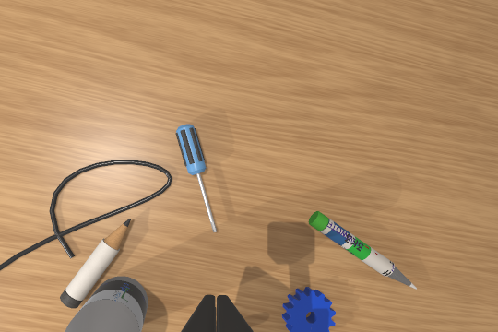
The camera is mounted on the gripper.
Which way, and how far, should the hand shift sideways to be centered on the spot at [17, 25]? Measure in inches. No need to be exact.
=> left: 7
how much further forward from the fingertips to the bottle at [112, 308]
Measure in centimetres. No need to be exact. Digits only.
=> 8
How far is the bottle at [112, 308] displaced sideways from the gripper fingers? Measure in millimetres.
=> left: 71
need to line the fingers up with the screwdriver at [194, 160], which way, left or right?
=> left
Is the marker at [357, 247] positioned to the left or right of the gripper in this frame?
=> right
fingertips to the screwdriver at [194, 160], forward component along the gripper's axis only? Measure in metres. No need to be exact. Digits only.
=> 0.17
